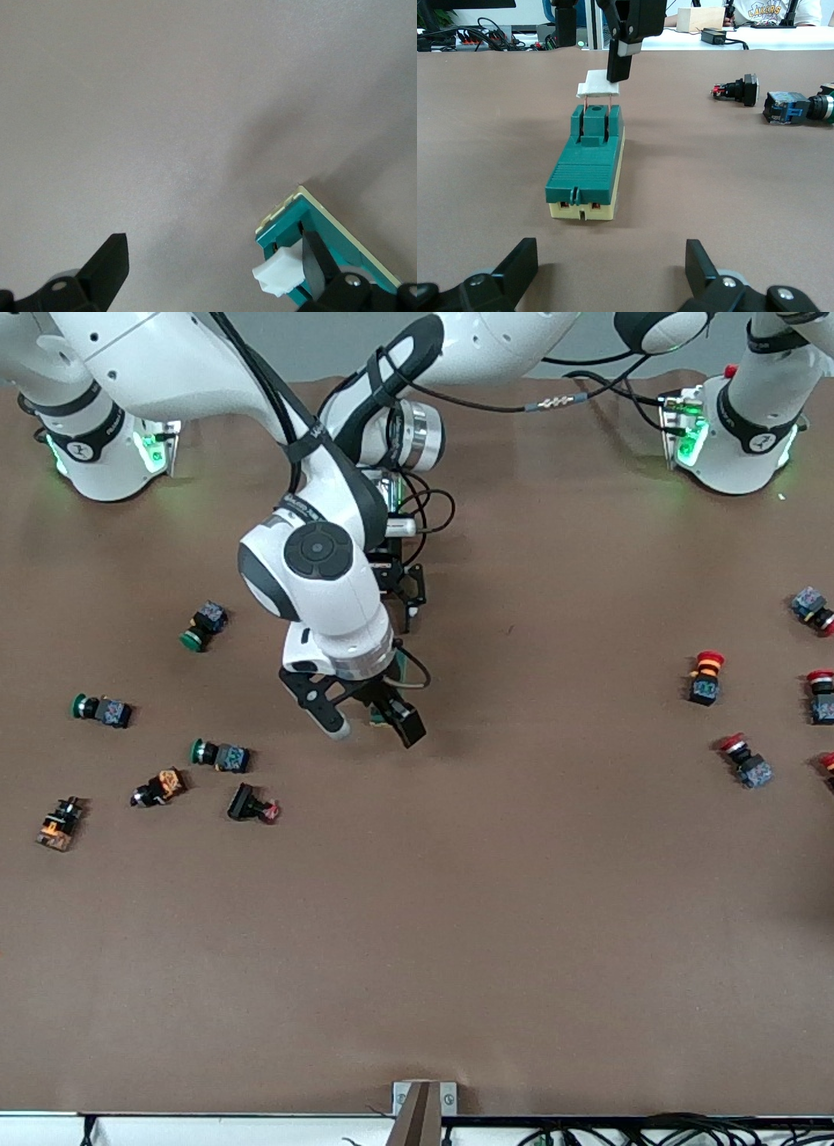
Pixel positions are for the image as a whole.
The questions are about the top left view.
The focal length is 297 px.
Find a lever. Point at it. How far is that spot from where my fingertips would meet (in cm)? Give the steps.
Where the fingertips would meet: at (215, 237), depth ≈ 16.4 cm
Lever: at (279, 273), depth ≈ 16.3 cm
Forward = object depth - fingertip depth = 16.3 - 16.4 = -0.1 cm
Right of the fingertips ≈ 3.6 cm
Down from the fingertips ≈ 2.0 cm
Distance = sqrt(forward^2 + right^2 + down^2) = sqrt((-0.1)^2 + 3.6^2 + 2.0^2) = 4.1 cm
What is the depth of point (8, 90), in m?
0.25
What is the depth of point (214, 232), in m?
0.23
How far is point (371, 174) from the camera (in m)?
0.20
